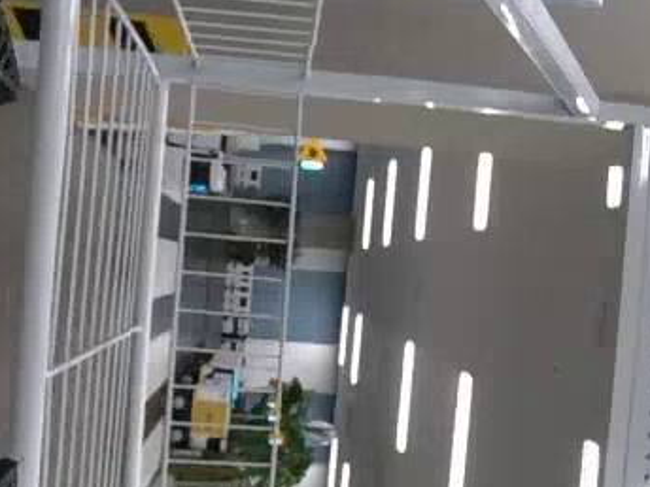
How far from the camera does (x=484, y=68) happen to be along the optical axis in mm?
1571

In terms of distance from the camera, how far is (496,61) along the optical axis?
5.159 ft

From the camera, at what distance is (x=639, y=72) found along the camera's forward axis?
1586 millimetres

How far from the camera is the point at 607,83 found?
158.2 cm

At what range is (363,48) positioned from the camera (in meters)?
1.560

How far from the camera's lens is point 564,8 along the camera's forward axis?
5.202 feet
